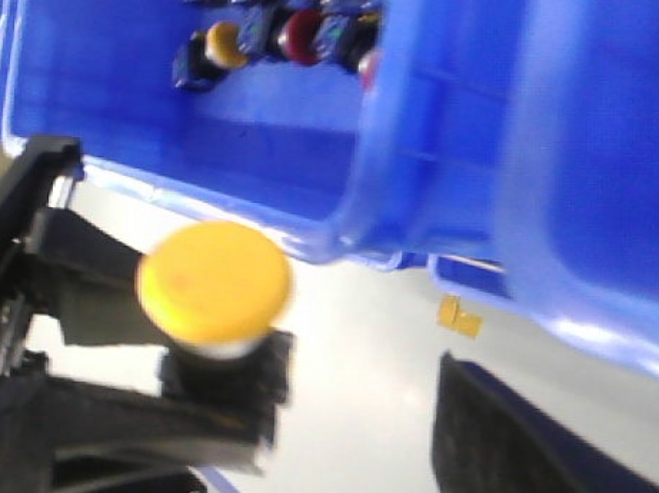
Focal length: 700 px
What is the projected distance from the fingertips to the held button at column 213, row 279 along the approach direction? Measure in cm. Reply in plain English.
The approach-axis offset between the TCP and the held button at column 213, row 279 is 5.8 cm.

